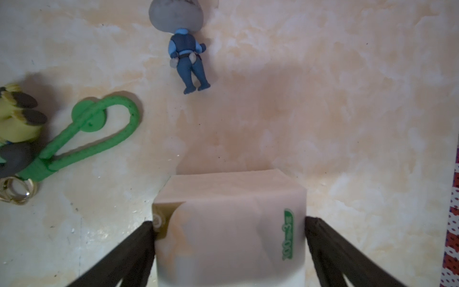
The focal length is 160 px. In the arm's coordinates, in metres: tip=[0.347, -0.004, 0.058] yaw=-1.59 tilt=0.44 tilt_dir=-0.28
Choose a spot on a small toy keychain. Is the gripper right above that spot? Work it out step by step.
Small toy keychain: at (176, 16)
Where the gripper would land: (225, 201)
Gap right in the picture ≈ -0.034 m
Gap up in the picture ≈ 0.122 m
Picture right, in the arm's axes = (cos(yaw), sin(yaw)) = (cos(-1.59), sin(-1.59)) = (-0.019, -1.000)
Picture up, in the arm's axes = (-sin(yaw), cos(yaw)) = (1.000, -0.019)
Move = gap right × picture right + gap up × picture up = -0.034 × (-0.019, -1.000) + 0.122 × (1.000, -0.019) = (0.123, 0.032) m
Target = tip + move = (0.347, -0.004) + (0.123, 0.032) = (0.470, 0.028) m
Length of the move = √(0.123² + 0.032²) = 0.127 m
Lined up (within 0.02 m)? 0.127 ≥ 0.02, so no
